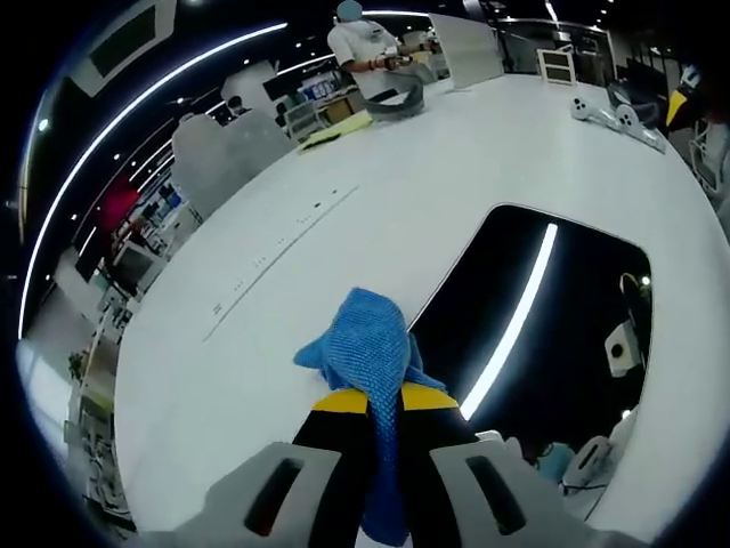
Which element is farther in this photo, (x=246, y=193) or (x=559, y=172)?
(x=246, y=193)

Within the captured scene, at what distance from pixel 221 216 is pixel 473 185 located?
26.36 inches

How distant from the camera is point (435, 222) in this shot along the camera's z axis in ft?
0.719

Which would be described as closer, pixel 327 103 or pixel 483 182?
pixel 483 182

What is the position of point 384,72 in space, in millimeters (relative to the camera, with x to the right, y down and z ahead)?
(32, -1194, 1009)

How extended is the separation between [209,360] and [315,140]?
2.308 ft

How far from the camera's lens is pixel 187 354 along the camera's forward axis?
23.3 cm

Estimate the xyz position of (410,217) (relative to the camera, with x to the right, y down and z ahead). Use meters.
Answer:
(0.031, -0.063, 0.237)

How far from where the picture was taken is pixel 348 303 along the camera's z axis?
142mm

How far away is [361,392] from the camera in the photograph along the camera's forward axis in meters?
0.096

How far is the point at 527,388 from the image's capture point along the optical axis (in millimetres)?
101

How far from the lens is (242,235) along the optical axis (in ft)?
1.267

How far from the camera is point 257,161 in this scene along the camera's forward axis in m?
0.756

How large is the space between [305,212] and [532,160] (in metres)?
0.325

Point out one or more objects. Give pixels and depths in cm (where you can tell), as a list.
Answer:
- dark rectangular mirror (548, 331)
- blue cleaning cloth (367, 343): 11.2 cm
- white table (342, 217): 28.4 cm

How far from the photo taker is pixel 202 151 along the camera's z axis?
61.6cm

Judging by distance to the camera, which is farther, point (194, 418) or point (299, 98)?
point (299, 98)

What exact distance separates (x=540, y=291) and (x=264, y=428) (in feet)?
0.718
